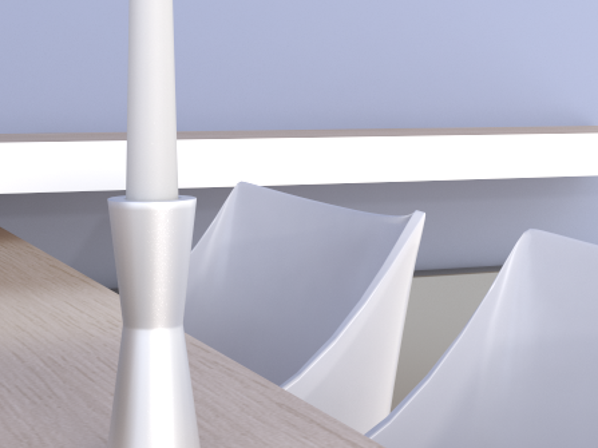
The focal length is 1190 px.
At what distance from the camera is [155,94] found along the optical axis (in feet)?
1.74

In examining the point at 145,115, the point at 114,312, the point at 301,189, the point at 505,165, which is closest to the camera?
the point at 145,115

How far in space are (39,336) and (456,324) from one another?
136cm

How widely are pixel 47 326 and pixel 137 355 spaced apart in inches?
14.6

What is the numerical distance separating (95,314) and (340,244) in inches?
16.0

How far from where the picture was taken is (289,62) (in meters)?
2.04

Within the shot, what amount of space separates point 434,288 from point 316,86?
41 cm

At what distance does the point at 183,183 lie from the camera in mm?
1501

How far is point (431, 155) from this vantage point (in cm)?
164

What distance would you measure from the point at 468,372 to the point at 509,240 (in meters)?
1.40

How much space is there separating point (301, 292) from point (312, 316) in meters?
0.04

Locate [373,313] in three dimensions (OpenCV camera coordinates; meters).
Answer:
(0.06, 0.07, 1.02)

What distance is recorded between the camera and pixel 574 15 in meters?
2.27

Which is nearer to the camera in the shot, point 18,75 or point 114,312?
point 114,312

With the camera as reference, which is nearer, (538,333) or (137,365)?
(137,365)

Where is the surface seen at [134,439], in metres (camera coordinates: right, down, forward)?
(-0.07, 0.10, 0.54)

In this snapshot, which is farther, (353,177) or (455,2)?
(455,2)

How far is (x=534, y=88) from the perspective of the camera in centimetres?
224

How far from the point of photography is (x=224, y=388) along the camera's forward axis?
0.70 m

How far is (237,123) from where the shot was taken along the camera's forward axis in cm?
201

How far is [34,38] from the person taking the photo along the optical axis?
73.2 inches

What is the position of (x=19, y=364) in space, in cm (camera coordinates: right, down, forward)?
(-18, 9, 76)

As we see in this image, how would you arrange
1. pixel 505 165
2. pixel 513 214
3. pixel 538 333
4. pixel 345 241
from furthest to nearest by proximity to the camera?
pixel 513 214 → pixel 505 165 → pixel 345 241 → pixel 538 333
